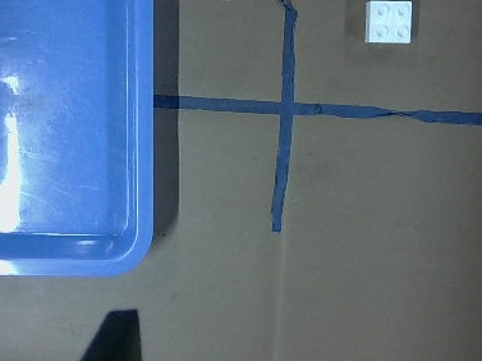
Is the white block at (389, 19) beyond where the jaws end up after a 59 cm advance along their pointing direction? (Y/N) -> N
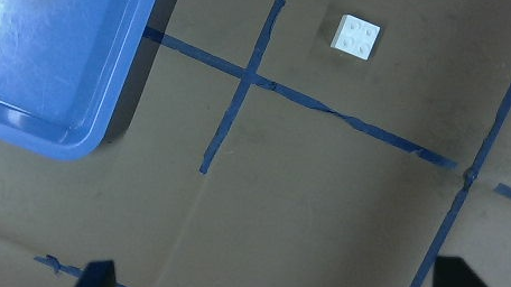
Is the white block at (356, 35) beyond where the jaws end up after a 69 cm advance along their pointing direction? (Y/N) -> N
